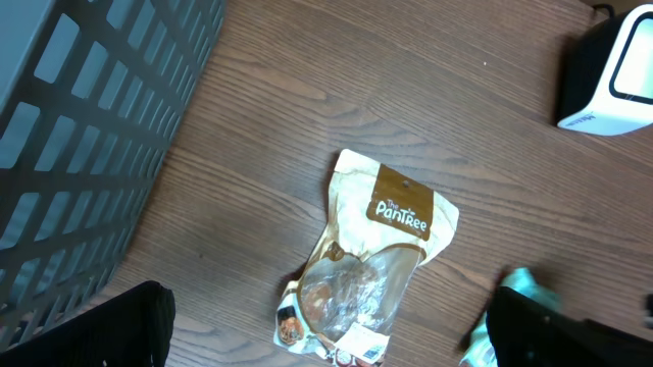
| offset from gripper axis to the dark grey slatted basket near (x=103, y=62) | 113 millimetres left, then 55 millimetres up |
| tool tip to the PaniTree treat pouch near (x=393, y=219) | 244 millimetres |
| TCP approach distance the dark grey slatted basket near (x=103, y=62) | 104 millimetres |
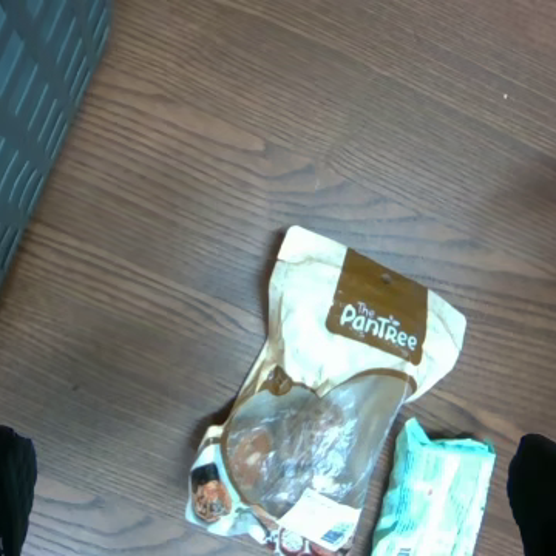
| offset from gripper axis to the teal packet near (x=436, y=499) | 120 millimetres right, then 225 millimetres down |
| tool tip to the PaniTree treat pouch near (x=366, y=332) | 244 millimetres |
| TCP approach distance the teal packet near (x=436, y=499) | 180 millimetres |
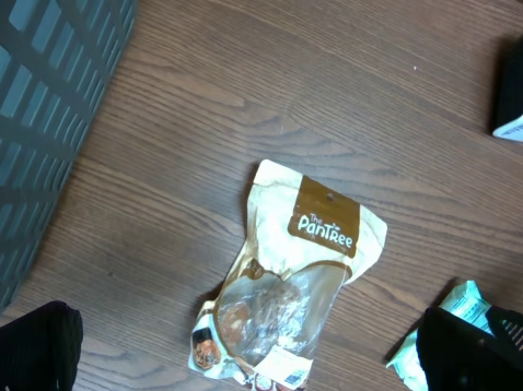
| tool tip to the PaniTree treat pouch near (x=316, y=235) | 244 millimetres |
